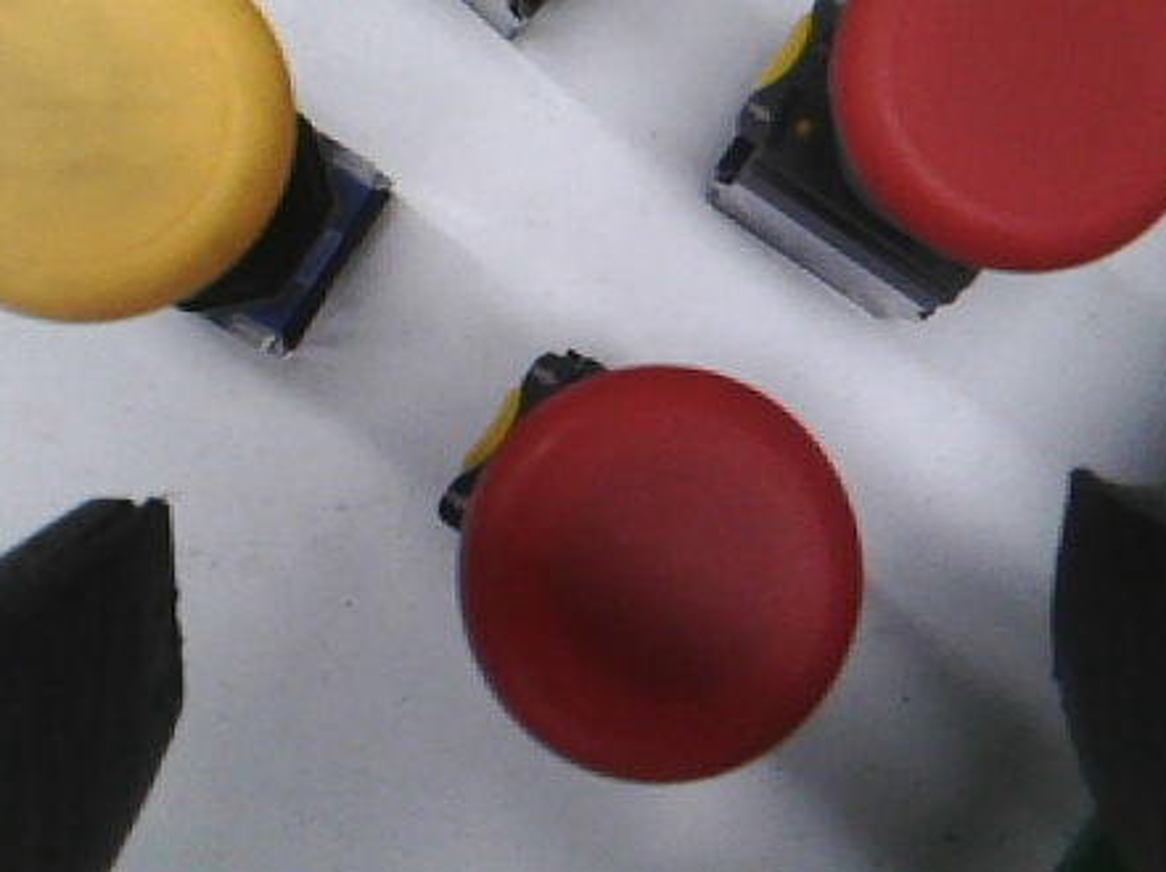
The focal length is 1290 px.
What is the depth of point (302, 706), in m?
0.19
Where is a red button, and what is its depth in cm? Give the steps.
Pixel: (657, 535)
Opposite edges: (660, 368), (660, 780)
Span in the image = 780 - 368 = 412 px
Real span ≈ 3.8 cm
Distance = focal length · real span / span in the image = 1290 · 3.8 / 412 = 11.9 cm
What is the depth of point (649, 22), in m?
0.20
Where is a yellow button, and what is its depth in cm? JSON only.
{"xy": [88, 112], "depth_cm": 12.1}
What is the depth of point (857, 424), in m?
0.20
